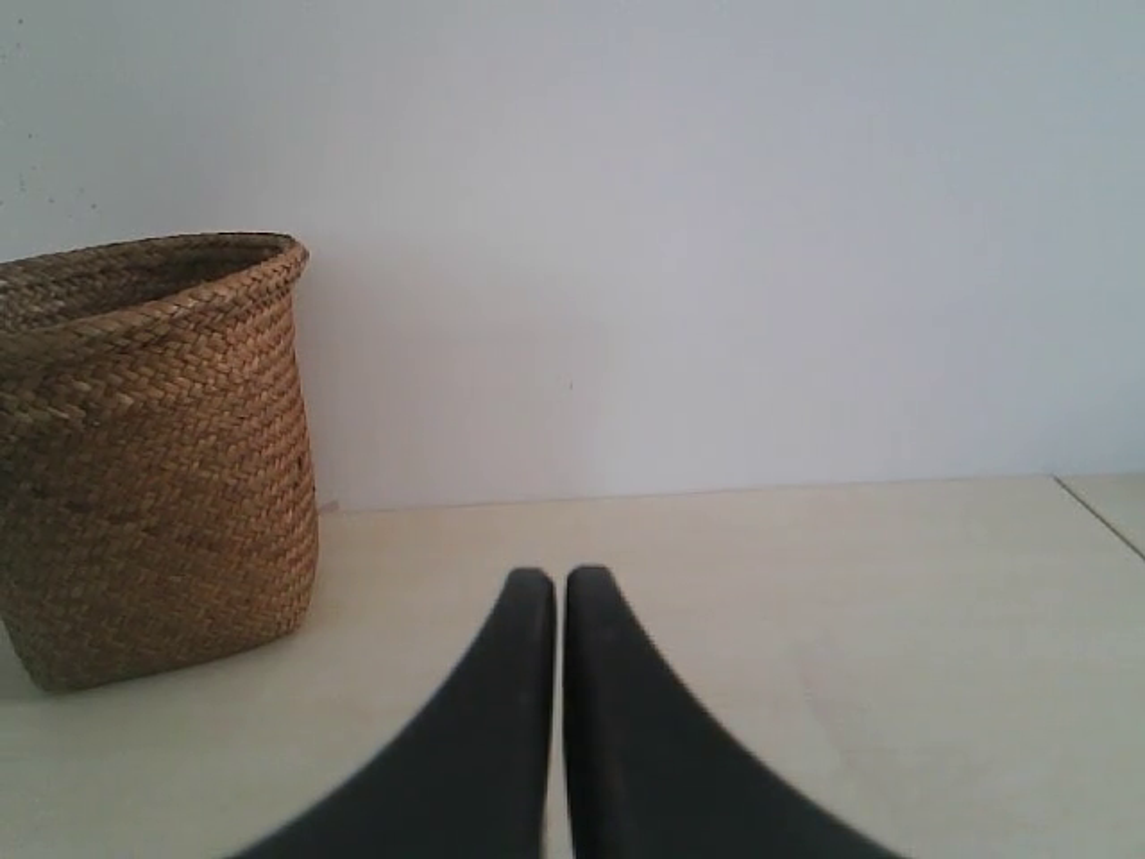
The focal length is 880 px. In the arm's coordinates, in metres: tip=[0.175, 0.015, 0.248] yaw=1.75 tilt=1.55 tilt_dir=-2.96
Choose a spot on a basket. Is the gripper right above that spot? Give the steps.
Basket: pixel (154, 484)
Where the gripper would land: below the image
Gap right in the image ~ -0.233 m
Gap up in the image ~ 0.335 m
Image right, in the arm's axes = (cos(yaw), sin(yaw)) = (cos(1.75), sin(1.75)) = (-0.178, 0.984)
Image up, in the arm's axes = (-sin(yaw), cos(yaw)) = (-0.984, -0.178)
Move = gap right * image right + gap up * image up = -0.233 * (-0.178, 0.984) + 0.335 * (-0.984, -0.178) = (-0.288, -0.289) m
Target = tip + move = (0.175, 0.015) + (-0.288, -0.289) = (-0.113, -0.274) m
Length of the move = sqrt((-0.288)**2 + (-0.289)**2) = 0.408 m
Lined up (within 0.02 m)? 0.408 >= 0.02, so no
